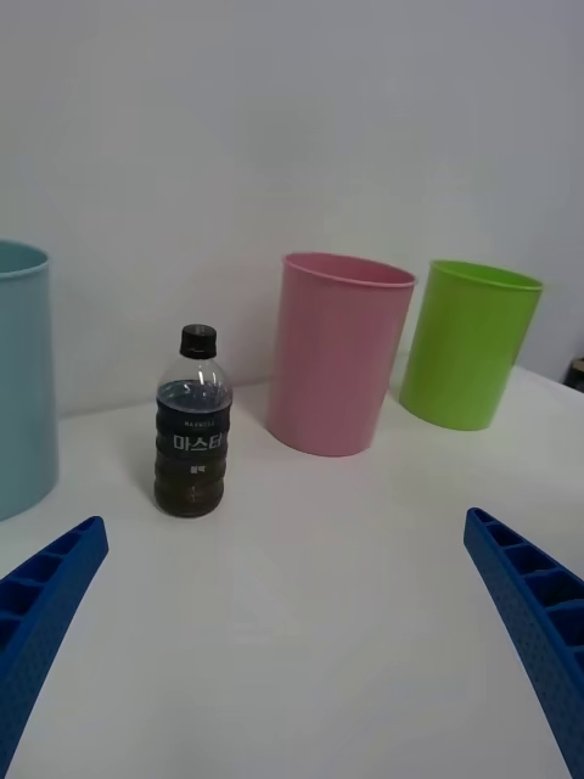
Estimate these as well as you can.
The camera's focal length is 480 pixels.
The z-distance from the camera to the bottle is 42 centimeters.
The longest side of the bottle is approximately 19 centimeters.
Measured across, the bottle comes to 7 centimeters.
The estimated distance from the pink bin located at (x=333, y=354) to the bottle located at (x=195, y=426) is 20 centimeters.
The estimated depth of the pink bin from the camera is 54 centimeters.
